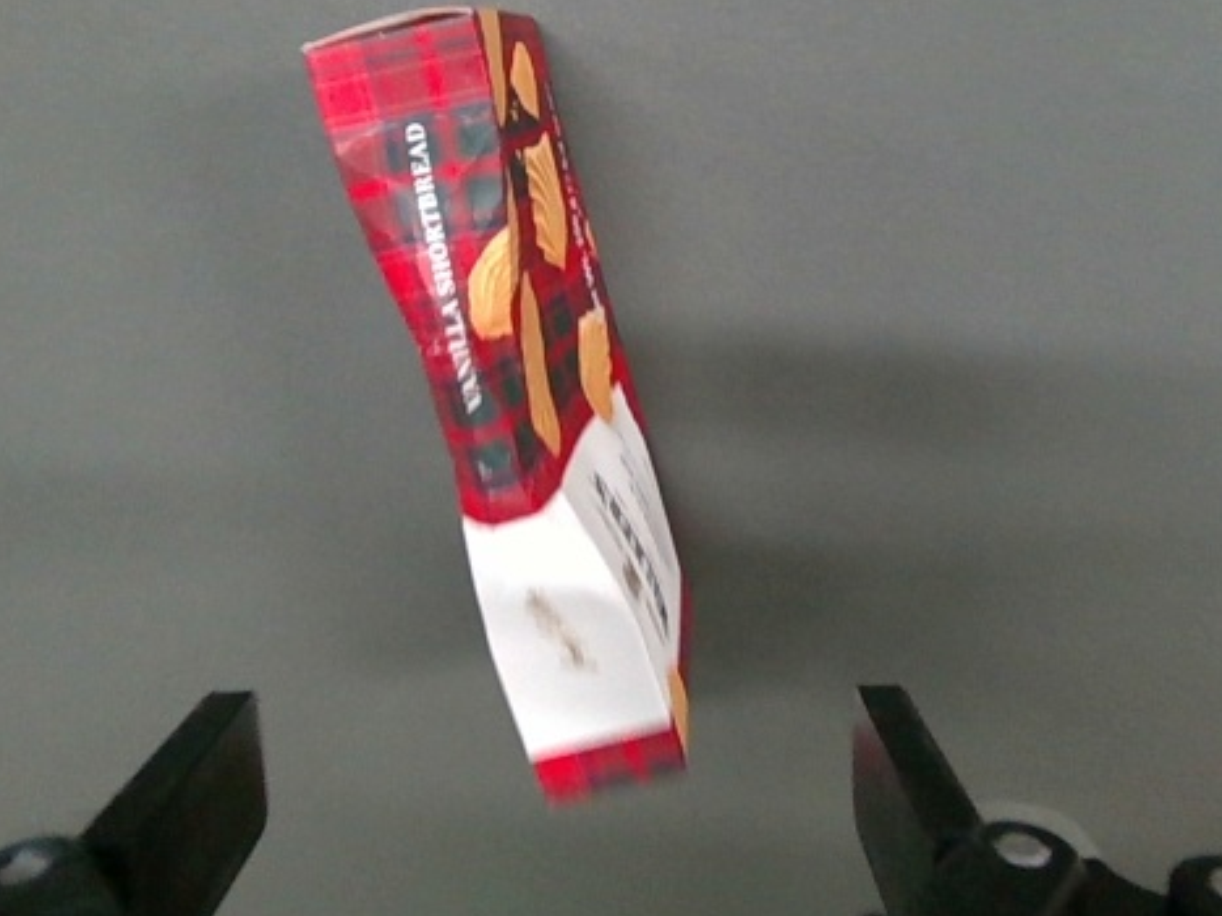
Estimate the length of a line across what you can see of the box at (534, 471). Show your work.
Actual span ~ 21.6 cm
Endpoints: (412, 13), (618, 782)
Span in the image = sqrt((618 - 412)**2 + (782 - 13)**2) = 796 px
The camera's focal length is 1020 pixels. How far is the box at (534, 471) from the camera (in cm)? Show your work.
Depth = focal length * actual span / span in the image = 1020 * 21.6 / 796 = 27.7 cm
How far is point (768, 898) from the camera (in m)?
0.407
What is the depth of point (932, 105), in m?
0.324
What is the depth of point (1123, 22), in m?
0.317
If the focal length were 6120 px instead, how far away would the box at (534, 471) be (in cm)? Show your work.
Depth = focal length * actual span / span in the image = 6120 * 21.6 / 796 = 166.1 cm
